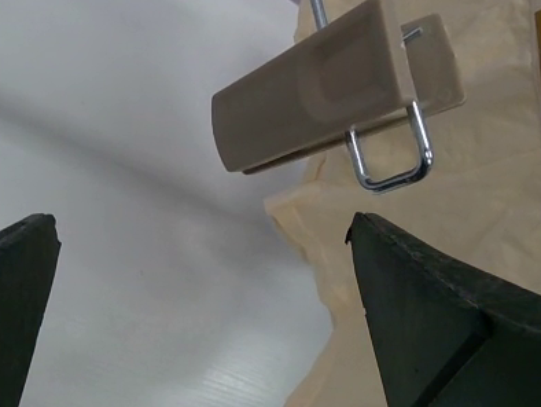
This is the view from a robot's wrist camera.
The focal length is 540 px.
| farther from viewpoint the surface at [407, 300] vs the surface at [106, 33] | surface at [106, 33] |
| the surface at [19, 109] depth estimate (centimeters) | 42.4 |
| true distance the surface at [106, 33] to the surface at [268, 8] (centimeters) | 20.1 |
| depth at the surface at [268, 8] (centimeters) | 59.7 |
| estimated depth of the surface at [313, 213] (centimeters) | 35.9 |
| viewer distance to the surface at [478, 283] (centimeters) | 9.6 |
